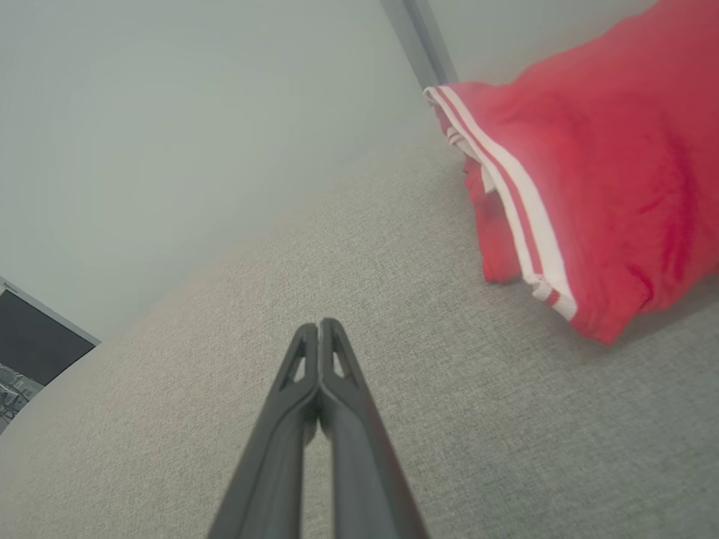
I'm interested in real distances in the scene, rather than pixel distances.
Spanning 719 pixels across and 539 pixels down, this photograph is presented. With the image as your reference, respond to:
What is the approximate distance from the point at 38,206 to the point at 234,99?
42.6 centimetres

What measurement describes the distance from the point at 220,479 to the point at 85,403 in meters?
0.316

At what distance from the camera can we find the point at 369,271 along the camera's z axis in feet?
0.888

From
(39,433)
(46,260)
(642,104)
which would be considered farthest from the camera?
(46,260)

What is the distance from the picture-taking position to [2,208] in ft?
2.031

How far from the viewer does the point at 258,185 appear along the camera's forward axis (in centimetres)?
73.5

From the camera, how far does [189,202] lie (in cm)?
71.8

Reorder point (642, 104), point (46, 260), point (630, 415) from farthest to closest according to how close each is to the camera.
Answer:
point (46, 260)
point (642, 104)
point (630, 415)

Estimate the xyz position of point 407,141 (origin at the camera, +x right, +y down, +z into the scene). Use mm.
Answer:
(48, -133, 403)

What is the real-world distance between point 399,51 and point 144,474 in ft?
2.359

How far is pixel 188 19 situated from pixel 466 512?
0.724 metres

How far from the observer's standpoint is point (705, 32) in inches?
7.20

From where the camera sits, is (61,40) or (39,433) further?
(61,40)

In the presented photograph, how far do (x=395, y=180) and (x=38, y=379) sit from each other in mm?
1420

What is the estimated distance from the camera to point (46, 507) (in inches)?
12.09

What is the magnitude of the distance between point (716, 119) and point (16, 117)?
851mm

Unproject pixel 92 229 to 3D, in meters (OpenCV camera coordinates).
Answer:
(-0.534, -0.083, 0.688)

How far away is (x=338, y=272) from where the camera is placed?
0.948 ft

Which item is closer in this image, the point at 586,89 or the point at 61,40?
the point at 586,89

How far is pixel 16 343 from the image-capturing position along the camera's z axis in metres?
1.089

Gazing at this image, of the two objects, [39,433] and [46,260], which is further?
[46,260]

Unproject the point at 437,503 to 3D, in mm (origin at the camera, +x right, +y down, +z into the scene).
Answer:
(33, 99, 152)

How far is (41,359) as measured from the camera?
114.4 cm
